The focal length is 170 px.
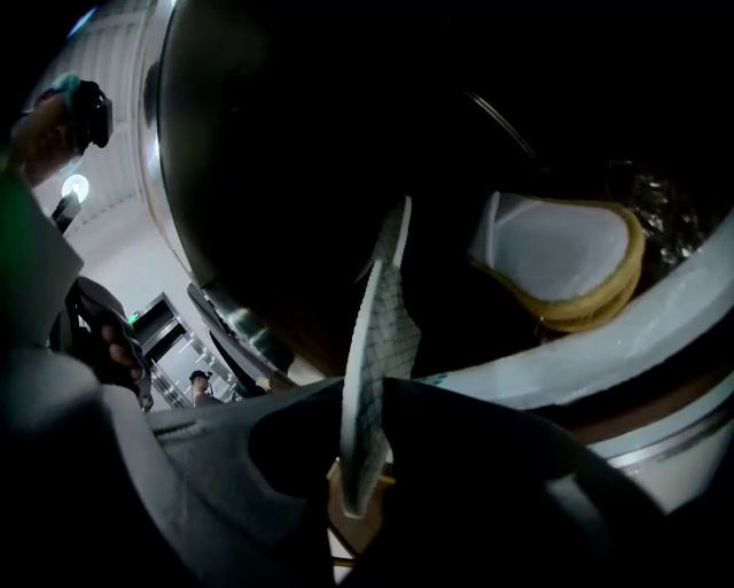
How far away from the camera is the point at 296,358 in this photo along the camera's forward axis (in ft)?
0.632

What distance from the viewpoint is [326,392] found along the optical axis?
8.1 cm

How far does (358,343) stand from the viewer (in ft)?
0.298

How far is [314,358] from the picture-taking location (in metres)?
0.200

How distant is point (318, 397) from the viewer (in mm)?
73

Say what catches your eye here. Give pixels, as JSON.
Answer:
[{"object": "slipper", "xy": [375, 334]}]

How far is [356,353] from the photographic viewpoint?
9.0 centimetres

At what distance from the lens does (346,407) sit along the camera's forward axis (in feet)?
0.267

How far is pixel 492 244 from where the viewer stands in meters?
0.134
